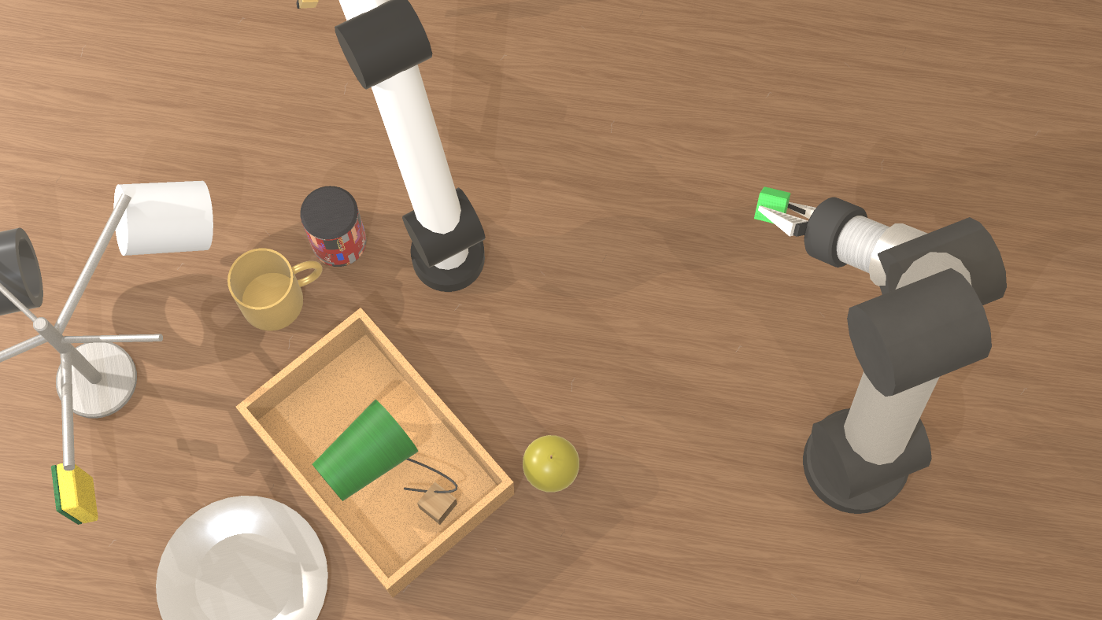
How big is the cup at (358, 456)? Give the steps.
Physical size ≈ 11.1 cm
Opposite edges: (327, 483), (398, 424)
Size in the image = sqrt((398 - 327)^2 + (483 - 424)^2) = 92 px
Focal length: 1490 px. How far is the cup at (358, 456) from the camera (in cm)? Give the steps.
Depth = focal length * physical size / size in the image = 1490 * 11.1 / 92 = 179.8 cm
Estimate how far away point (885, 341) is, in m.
1.48
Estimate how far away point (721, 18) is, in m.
2.13
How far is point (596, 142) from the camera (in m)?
2.06
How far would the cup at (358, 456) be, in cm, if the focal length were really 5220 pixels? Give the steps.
Depth = focal length * physical size / size in the image = 5220 * 11.1 / 92 = 629.8 cm
